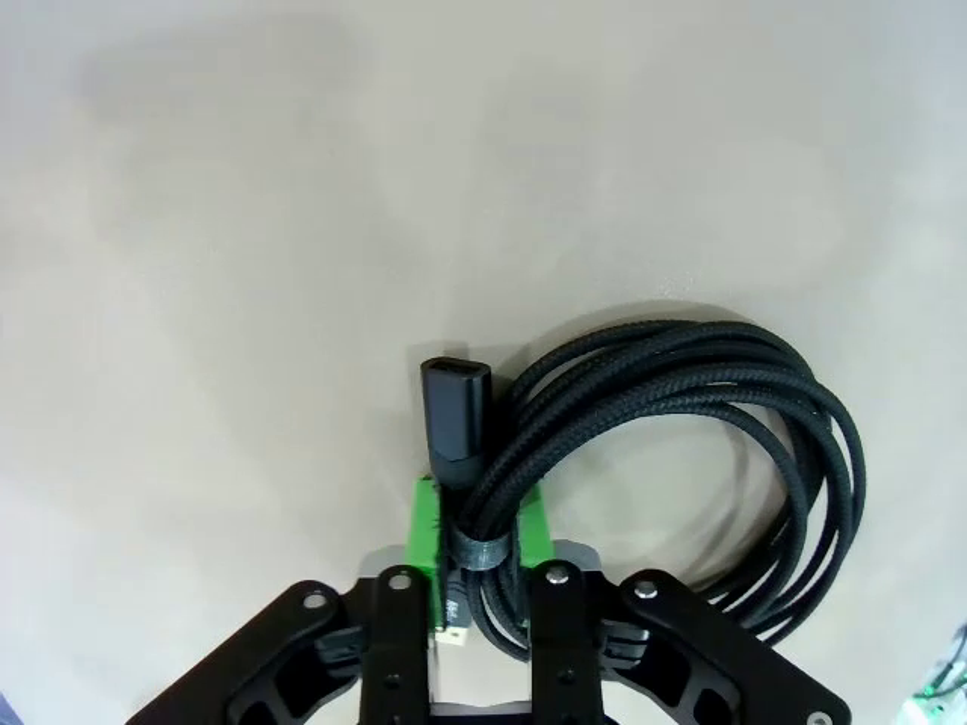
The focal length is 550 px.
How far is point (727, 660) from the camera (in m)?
0.079
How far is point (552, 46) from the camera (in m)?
0.115
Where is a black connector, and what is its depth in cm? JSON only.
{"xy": [458, 388], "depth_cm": 12.5}
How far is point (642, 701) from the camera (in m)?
0.194
